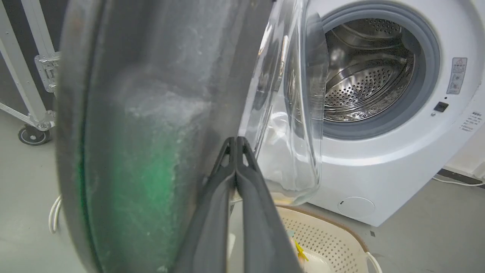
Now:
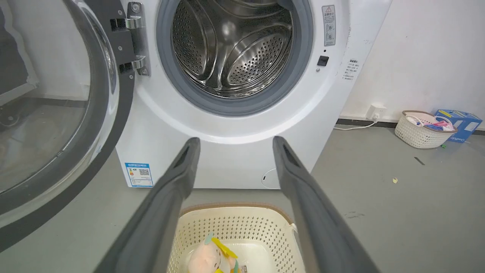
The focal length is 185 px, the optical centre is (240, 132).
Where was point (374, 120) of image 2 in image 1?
[483, 180]
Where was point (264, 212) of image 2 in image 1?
[339, 232]
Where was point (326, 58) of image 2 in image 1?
[445, 105]
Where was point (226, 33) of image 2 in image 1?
[334, 59]
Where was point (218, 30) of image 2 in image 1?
[329, 55]
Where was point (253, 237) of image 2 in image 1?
[319, 252]
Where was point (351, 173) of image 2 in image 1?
[438, 231]
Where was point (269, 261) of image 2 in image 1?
out of view
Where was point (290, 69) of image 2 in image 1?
[402, 107]
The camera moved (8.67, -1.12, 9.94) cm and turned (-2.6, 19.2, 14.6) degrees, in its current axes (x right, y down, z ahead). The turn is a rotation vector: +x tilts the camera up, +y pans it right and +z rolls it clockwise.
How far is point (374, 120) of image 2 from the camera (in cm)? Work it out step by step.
In image 1: (483, 180)
Lens distortion: too large to triangulate
Depth ≈ 115.6 cm
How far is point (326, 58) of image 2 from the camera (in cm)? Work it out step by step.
In image 1: (445, 105)
Lens distortion: too large to triangulate
Depth ≈ 42.5 cm
